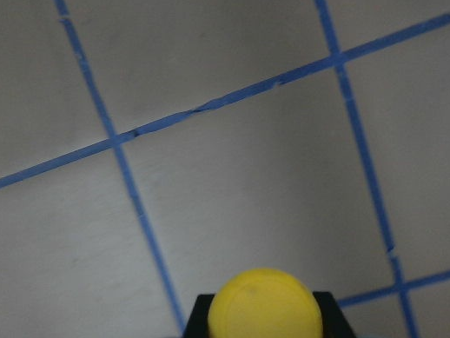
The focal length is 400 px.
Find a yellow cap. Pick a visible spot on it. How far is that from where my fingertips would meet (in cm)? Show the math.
Where the fingertips would meet: at (262, 317), depth: about 16.0 cm
Yellow cap: at (264, 317), depth: about 13.2 cm
Forward = object depth - fingertip depth = 13.2 - 16.0 = -2.8 cm
Right of the fingertips: about -0.1 cm
Down from the fingertips: about -1.0 cm
Total distance = sqrt(forward^2 + right^2 + down^2) = sqrt((-2.8)^2 + (-0.1)^2 + (-1.0)^2) = 3.0 cm
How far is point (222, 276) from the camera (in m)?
0.442
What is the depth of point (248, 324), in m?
0.131
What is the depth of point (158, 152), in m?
0.424
